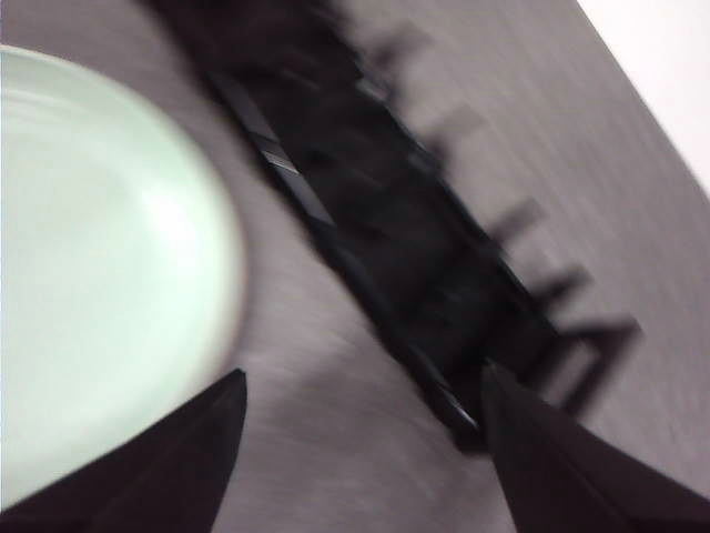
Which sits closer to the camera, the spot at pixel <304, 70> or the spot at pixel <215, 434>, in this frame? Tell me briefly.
It's the spot at pixel <215, 434>.
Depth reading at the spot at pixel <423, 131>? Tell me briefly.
Its depth is about 0.390 m.
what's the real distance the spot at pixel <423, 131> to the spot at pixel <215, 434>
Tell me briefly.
Just about 0.329 m.
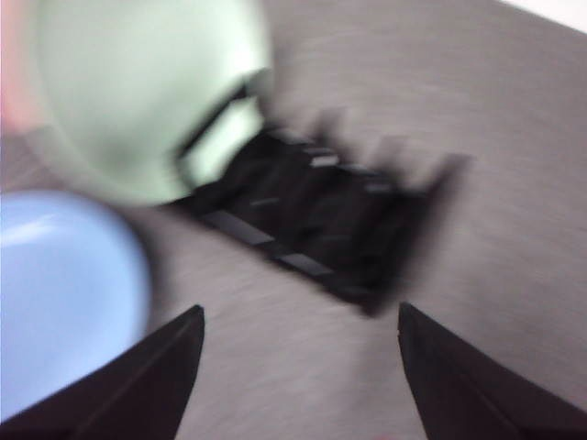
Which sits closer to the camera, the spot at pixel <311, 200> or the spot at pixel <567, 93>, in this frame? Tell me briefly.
It's the spot at pixel <311, 200>.
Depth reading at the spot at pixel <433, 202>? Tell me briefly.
Its depth is about 0.297 m.
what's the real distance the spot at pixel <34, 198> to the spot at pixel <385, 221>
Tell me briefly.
Just about 0.287 m.
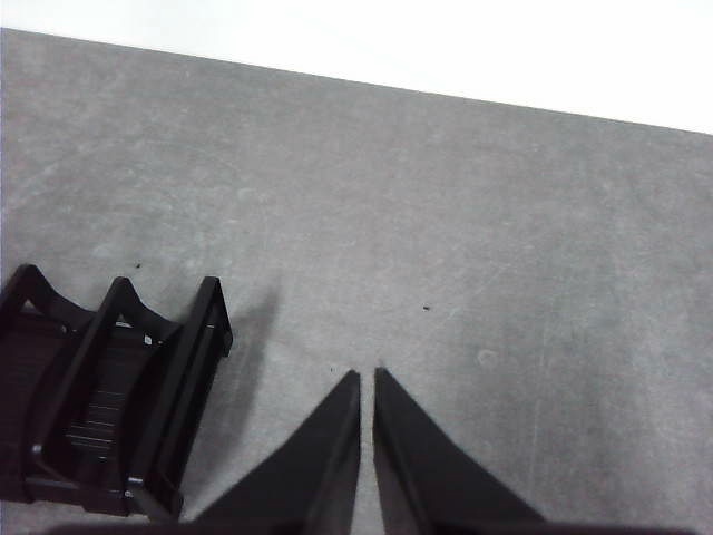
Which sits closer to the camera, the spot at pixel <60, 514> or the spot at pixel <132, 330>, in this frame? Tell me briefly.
It's the spot at pixel <60, 514>.
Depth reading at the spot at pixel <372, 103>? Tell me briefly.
Its depth is about 0.549 m.
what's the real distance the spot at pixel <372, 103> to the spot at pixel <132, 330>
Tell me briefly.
Just about 0.348 m.
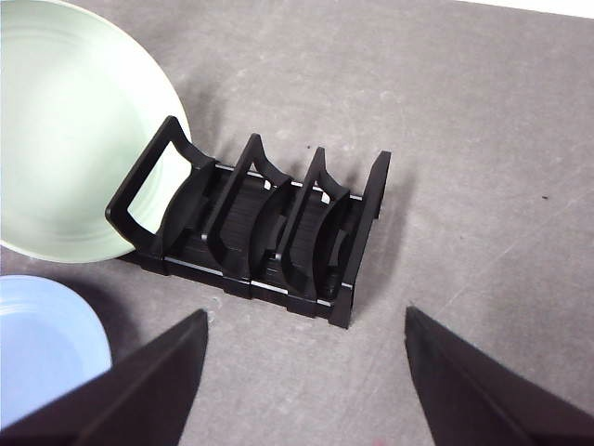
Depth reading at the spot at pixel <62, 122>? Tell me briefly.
Its depth is about 0.338 m.
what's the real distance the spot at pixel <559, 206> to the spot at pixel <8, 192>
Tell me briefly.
Just about 0.446 m.
